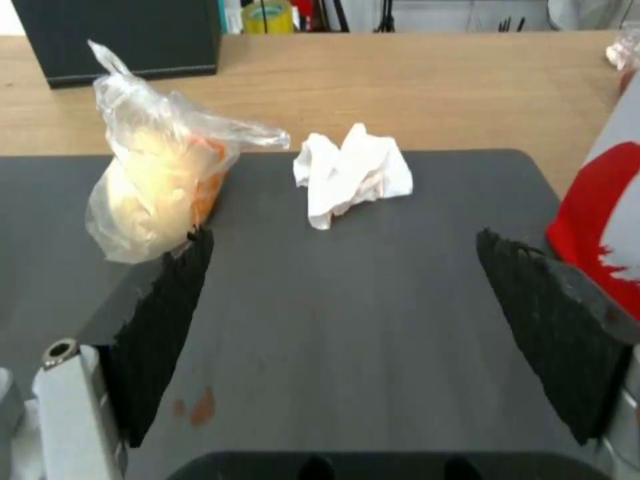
What distance separates point (214, 125) from the camera? Answer in centimetres. No need to be exact. Answer: 23
From where the camera sits, does point (243, 290) lie nearer than point (34, 425)? Yes or no? Answer: no
How far is point (487, 293) away from point (243, 290)? Answer in centimetres. No need to be exact. Answer: 17
